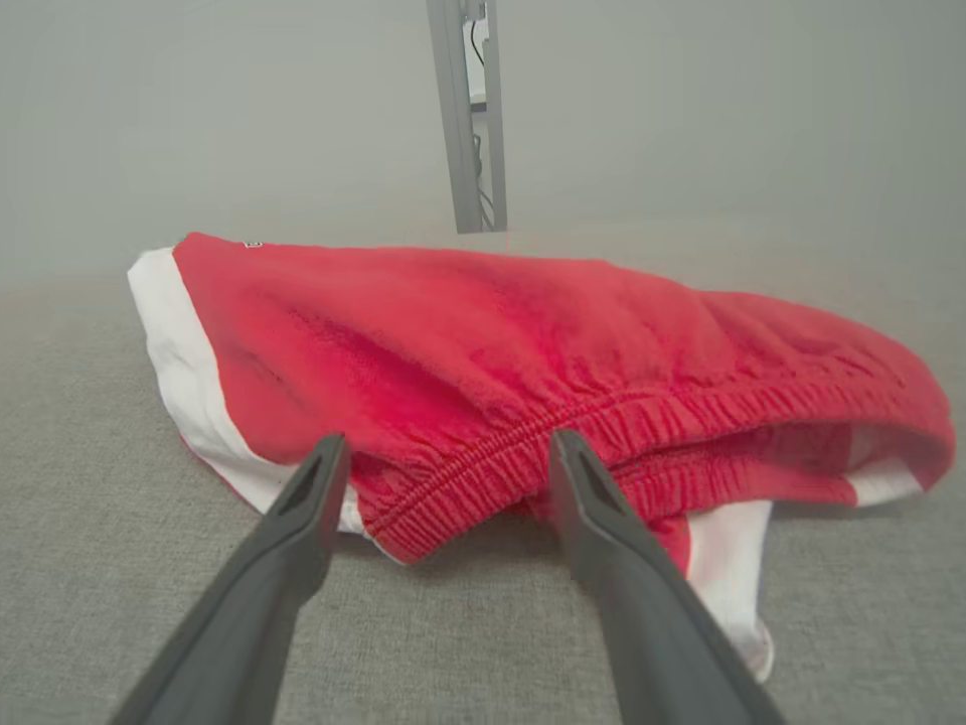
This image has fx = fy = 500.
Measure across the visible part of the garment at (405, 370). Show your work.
True span ≈ 29.2 cm
Endpoints: (130, 282), (817, 502)
Span in pixels = sqrt((817 - 130)^2 + (502 - 282)^2) = 721 px
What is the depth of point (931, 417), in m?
0.136
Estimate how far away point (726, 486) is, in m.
0.141
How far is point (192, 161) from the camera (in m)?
0.646
